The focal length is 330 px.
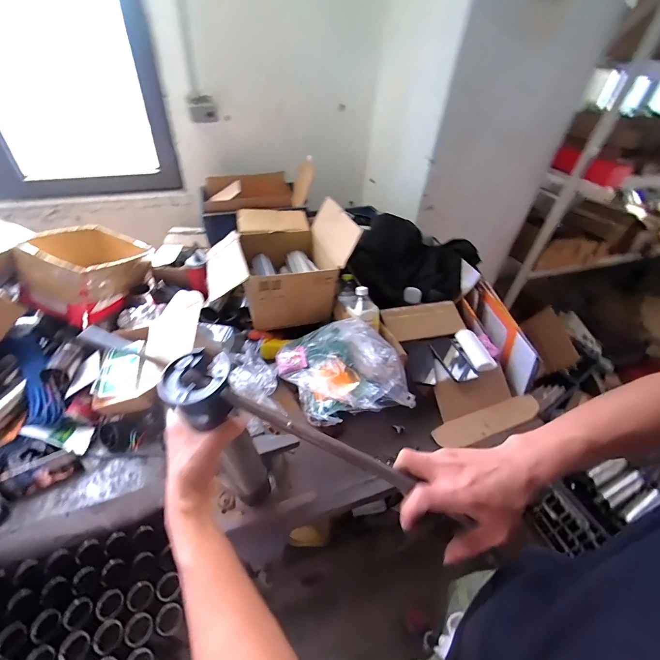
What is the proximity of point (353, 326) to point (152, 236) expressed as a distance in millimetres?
1218

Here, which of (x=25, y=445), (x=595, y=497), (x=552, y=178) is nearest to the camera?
(x=25, y=445)

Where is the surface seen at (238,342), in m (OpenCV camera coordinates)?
(-0.300, 0.042, 1.076)

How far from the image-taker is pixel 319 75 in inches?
59.25

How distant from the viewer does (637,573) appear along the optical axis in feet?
0.849

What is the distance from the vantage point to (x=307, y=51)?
1.469m

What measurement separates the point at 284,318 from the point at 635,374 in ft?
8.067

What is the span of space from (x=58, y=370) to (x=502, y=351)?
4.411 feet

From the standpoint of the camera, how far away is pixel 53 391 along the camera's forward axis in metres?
0.950

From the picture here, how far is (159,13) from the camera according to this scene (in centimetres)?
107.9

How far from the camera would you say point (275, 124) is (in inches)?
73.25

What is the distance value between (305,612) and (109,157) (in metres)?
1.946

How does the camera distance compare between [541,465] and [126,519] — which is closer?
[541,465]

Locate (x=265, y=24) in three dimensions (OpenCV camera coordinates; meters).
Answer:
(-0.286, -1.352, 1.455)

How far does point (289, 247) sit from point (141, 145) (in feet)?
2.747

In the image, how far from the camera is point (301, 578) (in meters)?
1.171

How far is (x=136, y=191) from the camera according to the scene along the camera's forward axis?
147.8 centimetres

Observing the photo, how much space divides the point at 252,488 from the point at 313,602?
0.933 meters

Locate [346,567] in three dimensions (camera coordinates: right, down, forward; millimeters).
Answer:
(59, 865, 1194)

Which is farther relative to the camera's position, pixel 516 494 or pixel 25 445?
pixel 25 445

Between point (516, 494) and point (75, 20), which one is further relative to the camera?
point (75, 20)

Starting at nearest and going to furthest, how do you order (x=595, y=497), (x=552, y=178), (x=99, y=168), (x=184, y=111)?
(x=595, y=497), (x=184, y=111), (x=99, y=168), (x=552, y=178)

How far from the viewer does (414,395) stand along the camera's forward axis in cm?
91.1
